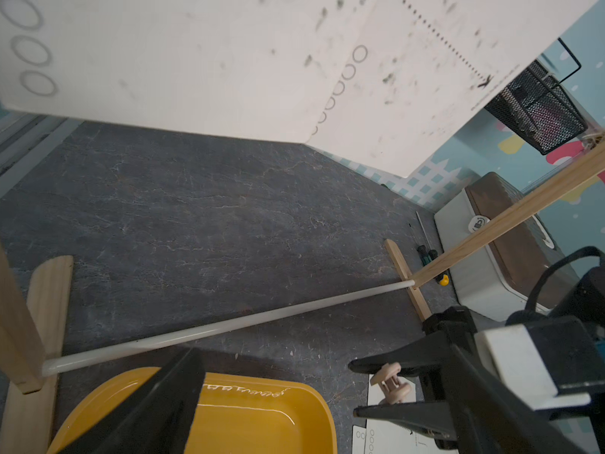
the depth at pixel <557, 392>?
11.2 cm.

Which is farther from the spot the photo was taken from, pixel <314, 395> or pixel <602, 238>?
Pixel <602, 238>.

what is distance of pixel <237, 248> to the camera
42.5 cm.

